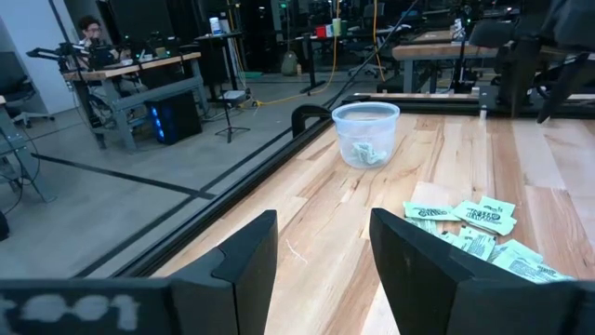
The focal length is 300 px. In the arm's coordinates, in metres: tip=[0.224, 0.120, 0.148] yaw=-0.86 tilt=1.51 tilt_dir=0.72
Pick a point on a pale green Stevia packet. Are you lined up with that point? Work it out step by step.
Pale green Stevia packet: pixel (437, 213)
Going straight down, the gripper lands: below the picture
Offset right in the picture ≈ 0.137 m
Offset up in the picture ≈ 0.214 m
Picture right, in the arm's axes = (cos(yaw), sin(yaw)) = (cos(-0.86), sin(-0.86)) = (0.652, -0.758)
Picture up, in the arm's axes = (-sin(yaw), cos(yaw)) = (0.758, 0.652)
Move = offset right × picture right + offset up × picture up = 0.137 × (0.652, -0.758) + 0.214 × (0.758, 0.652) = (0.252, 0.036) m
Goal = tip + move = (0.224, 0.120) + (0.252, 0.036) = (0.476, 0.156) m
Distance to move = √(0.252² + 0.036²) = 0.255 m
Lined up (within 0.02 m)? 0.255 ≥ 0.02, so no
